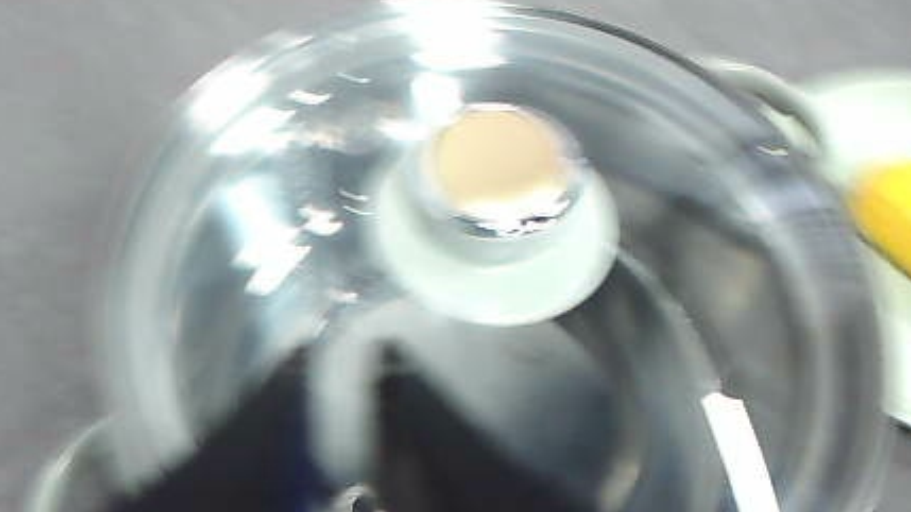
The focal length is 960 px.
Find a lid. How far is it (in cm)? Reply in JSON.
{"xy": [514, 194], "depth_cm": 25.4}
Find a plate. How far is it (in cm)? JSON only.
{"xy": [878, 115], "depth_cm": 50.9}
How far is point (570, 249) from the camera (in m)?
0.267
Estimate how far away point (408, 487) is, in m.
0.102
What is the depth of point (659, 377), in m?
0.386
